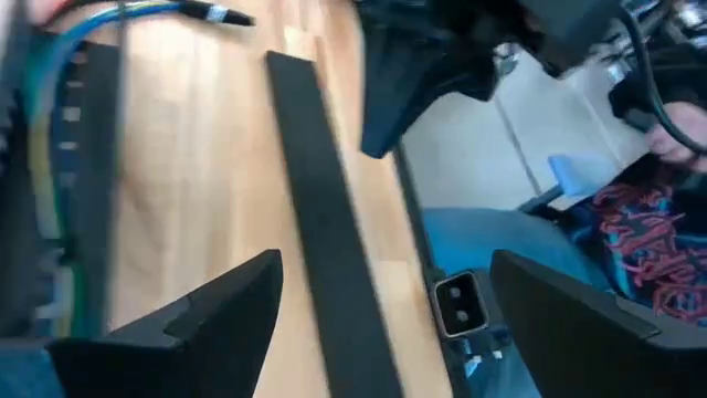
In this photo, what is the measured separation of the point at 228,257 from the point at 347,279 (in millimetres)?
92

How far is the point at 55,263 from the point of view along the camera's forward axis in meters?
0.185

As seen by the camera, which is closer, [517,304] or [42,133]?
[517,304]

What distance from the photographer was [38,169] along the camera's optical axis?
199 mm

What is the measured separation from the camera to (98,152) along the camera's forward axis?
0.218 metres

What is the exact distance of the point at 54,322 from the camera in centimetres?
17.4

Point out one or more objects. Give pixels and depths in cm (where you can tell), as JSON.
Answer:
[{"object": "strip", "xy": [320, 221], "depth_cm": 29.2}, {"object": "person", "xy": [652, 221]}, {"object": "cables", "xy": [45, 166]}]

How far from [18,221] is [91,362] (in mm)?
210

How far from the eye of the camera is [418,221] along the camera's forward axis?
1.149ft

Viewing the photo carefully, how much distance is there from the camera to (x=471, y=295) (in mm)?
269

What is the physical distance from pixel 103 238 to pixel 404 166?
0.271m

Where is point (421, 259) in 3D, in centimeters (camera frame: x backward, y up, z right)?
(-32.7, -5.2, 5.9)

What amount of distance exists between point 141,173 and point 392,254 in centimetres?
20.3

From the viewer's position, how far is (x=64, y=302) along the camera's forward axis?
180 millimetres

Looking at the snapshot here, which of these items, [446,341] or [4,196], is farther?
[446,341]

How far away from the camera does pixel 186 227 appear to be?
23.6 cm

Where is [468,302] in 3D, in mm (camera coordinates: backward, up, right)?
(-269, -76, 85)

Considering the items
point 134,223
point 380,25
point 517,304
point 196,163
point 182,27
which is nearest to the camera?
point 517,304
